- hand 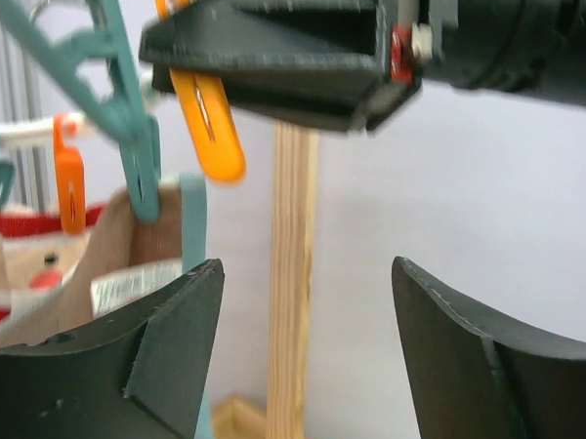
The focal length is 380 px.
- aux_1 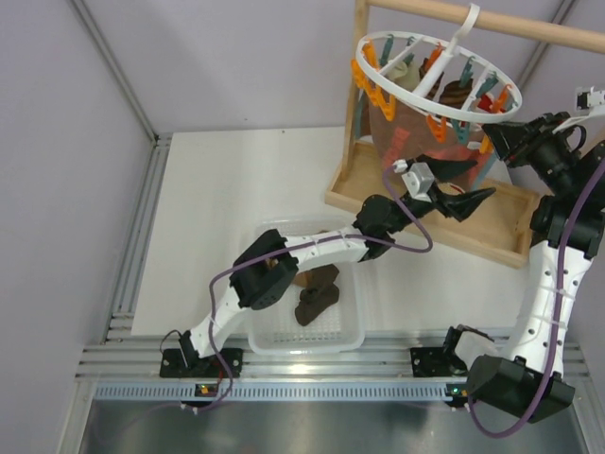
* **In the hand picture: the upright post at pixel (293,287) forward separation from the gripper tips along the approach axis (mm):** 125
